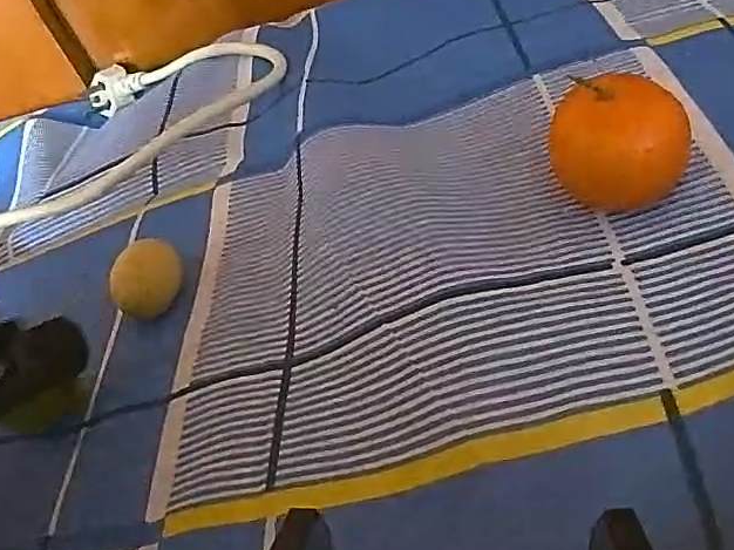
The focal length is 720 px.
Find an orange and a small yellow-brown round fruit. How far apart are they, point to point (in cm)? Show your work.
Orange: at (622, 130), depth ≈ 17.4 cm
Small yellow-brown round fruit: at (145, 279), depth ≈ 22.8 cm
Offset in the image plane ≈ 15.1 cm
Depth offset = 22.8 − 17.4 = 5.4 cm
Total distance = √(offset in the image plane² + depth offset²) = √(15.1² + 5.4²) = 16.0 cm
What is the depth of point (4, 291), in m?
0.282
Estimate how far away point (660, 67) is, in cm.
23.5
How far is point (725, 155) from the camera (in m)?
0.196
